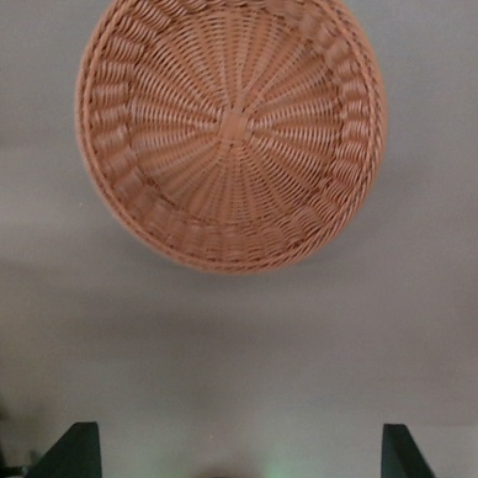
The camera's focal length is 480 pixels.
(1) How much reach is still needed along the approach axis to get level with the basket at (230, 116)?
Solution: 14.0 inches
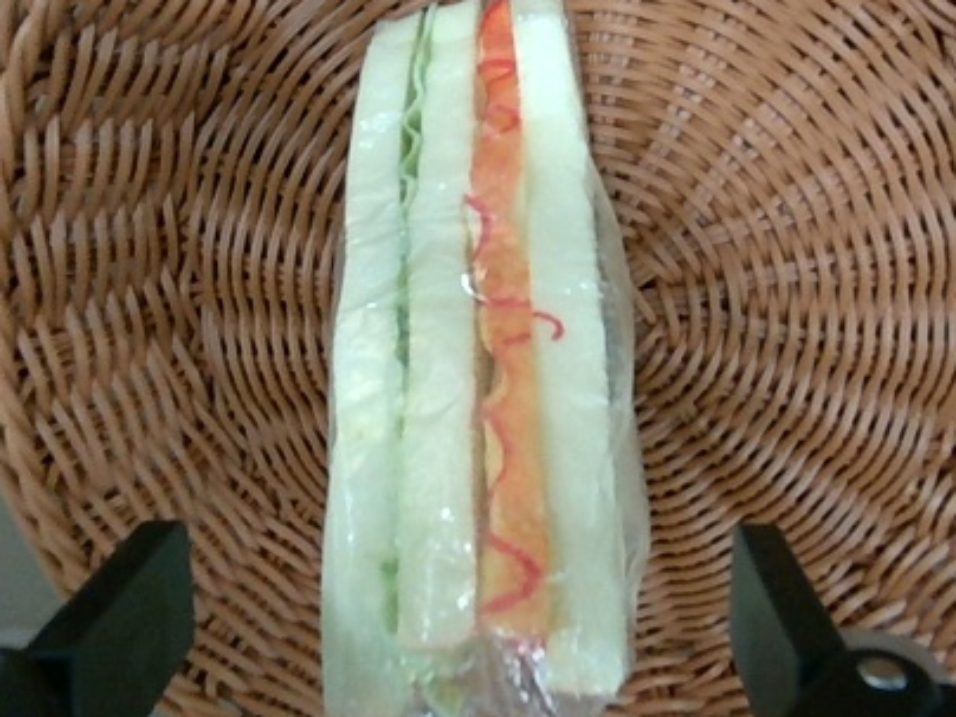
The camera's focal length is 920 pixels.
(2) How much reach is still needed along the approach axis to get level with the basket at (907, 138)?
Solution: 3.0 inches
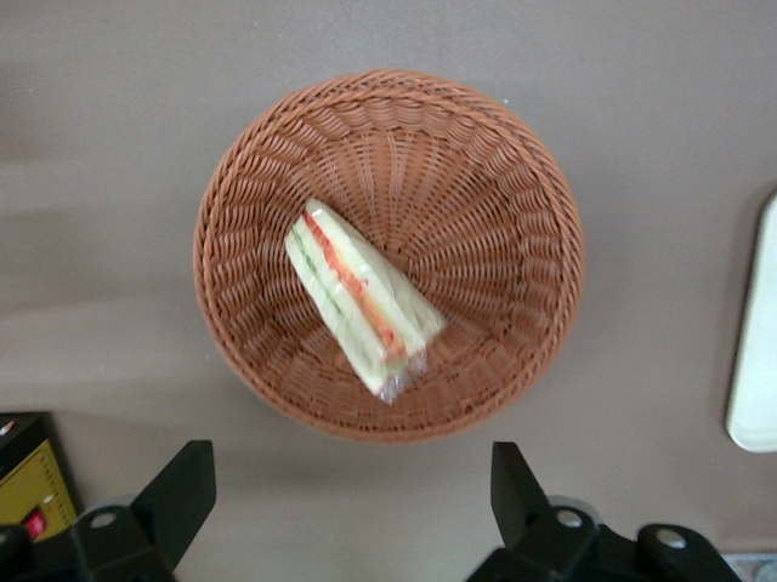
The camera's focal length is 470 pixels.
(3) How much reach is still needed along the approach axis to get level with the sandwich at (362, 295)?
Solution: 6.3 inches
